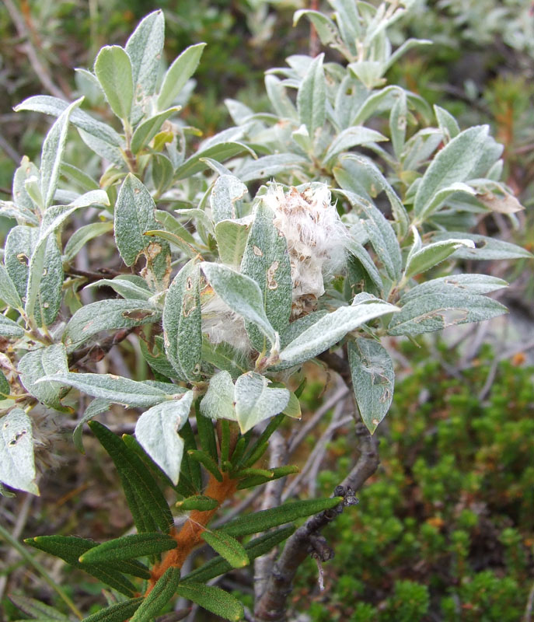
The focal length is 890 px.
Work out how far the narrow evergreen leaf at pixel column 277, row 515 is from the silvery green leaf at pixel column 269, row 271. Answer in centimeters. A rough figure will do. 7 cm
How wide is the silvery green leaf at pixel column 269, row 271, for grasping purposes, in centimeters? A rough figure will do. 1 cm
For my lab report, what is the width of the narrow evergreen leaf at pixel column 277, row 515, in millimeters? 4 mm
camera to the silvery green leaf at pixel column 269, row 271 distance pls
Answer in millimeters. 205 mm
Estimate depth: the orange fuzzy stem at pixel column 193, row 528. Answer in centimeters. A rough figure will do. 24 cm
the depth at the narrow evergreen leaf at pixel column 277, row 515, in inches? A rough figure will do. 9 in
